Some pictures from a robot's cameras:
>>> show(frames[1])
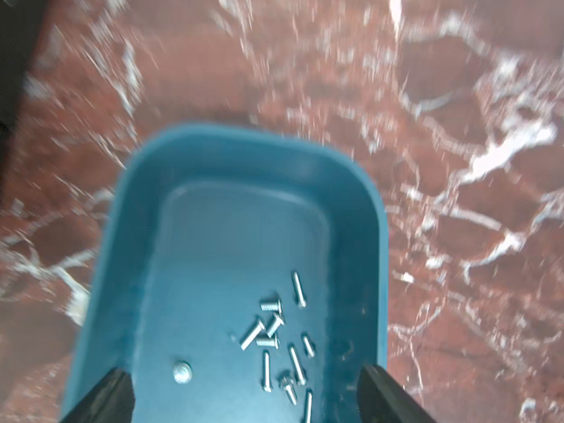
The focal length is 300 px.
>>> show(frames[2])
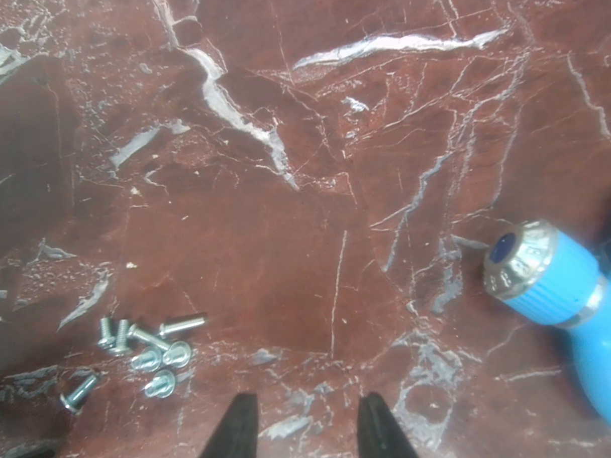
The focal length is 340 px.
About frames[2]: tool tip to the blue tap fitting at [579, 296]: 12.0 centimeters
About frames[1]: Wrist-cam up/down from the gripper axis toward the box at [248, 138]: up
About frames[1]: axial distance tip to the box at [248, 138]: 12.6 centimeters
